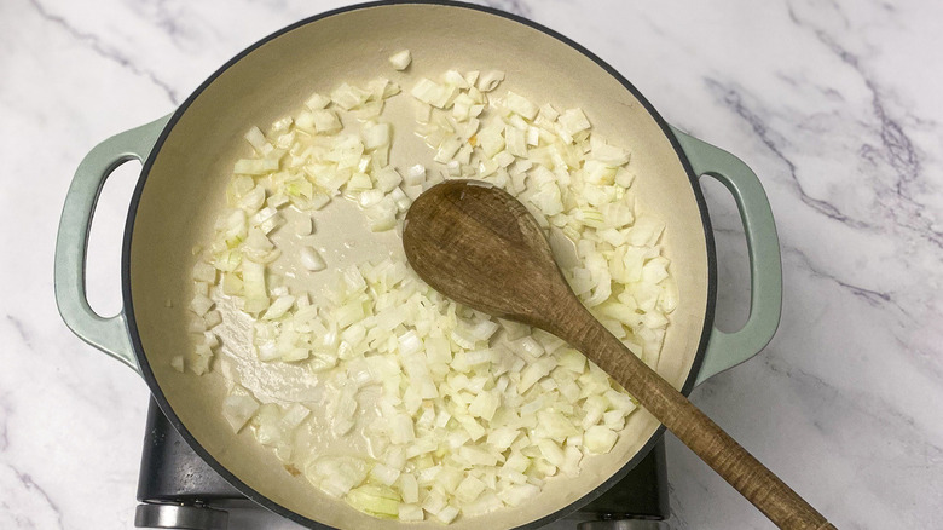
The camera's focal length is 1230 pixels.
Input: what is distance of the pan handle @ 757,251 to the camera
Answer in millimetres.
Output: Roughly 643 millimetres.
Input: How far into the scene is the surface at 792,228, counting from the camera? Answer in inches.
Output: That's 31.7 inches.
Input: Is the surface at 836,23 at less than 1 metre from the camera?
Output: yes
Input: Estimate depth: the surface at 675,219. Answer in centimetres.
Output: Around 68.9 centimetres.
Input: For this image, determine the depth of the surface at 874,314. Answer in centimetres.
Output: Its depth is about 79.4 centimetres.
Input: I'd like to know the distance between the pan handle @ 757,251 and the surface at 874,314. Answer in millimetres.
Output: Around 192 millimetres.
